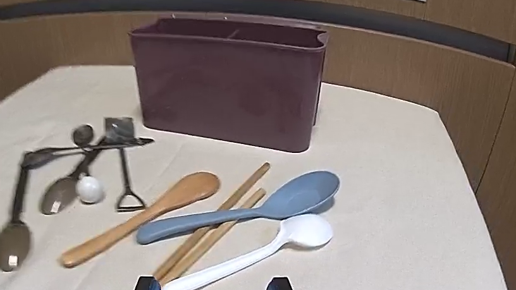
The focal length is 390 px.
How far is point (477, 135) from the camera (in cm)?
46.0
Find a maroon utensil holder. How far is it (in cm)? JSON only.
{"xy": [225, 79], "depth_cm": 34.3}
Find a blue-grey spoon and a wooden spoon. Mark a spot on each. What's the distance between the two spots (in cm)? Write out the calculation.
Blue-grey spoon: at (309, 191), depth ~ 29.3 cm
Wooden spoon: at (193, 188), depth ~ 31.3 cm
Gap across the image ~ 8.9 cm
Depth gap = 31.3 - 29.3 = 2.0 cm
Straight-line distance = sqrt(gap across the image**2 + depth gap**2) = sqrt(8.9**2 + 2.0**2) = 9.1 cm
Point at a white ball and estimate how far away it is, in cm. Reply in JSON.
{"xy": [88, 188], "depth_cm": 30.1}
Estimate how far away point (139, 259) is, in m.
0.256
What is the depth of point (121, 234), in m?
0.273
